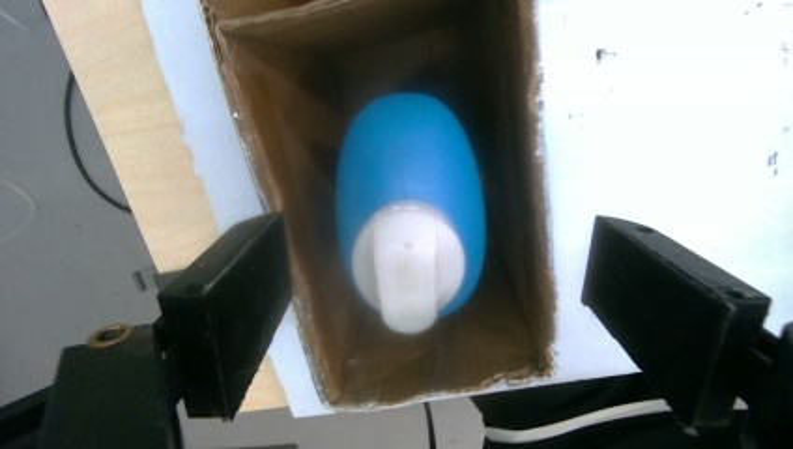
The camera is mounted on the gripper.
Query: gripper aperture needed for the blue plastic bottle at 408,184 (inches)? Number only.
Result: 2.0
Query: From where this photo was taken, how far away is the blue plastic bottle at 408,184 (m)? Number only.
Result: 0.126
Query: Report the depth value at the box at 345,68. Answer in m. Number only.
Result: 0.278
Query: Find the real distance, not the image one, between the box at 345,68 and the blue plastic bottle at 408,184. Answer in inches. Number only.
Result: 7.2
